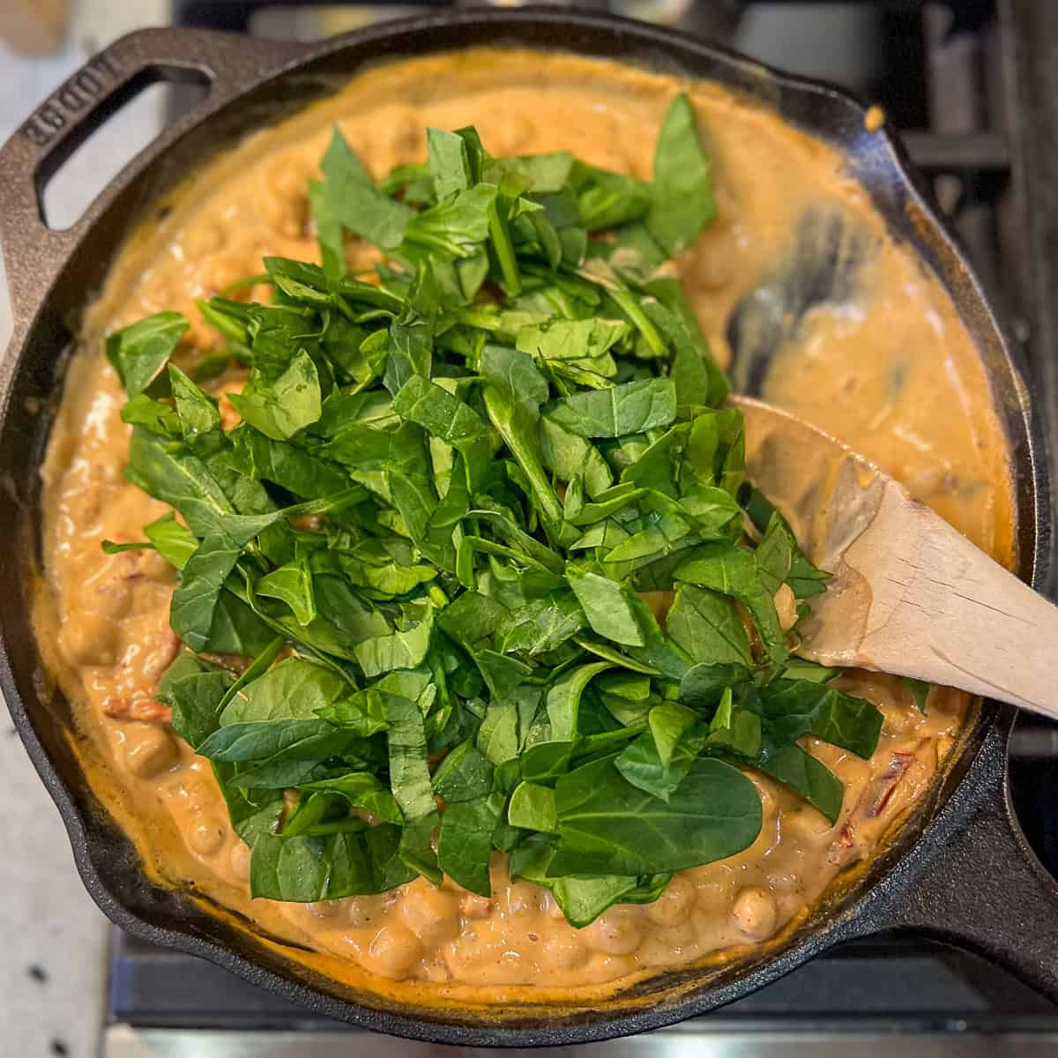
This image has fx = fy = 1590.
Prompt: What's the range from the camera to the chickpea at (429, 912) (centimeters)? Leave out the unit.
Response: 39

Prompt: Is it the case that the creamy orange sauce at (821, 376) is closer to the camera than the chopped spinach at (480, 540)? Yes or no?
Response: no

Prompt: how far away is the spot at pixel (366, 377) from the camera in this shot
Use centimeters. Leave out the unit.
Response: 40

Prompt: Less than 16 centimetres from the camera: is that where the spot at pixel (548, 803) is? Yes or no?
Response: no

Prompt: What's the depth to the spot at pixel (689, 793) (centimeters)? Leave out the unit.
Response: 38

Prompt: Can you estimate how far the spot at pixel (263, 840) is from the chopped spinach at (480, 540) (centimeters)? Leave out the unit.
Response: 9

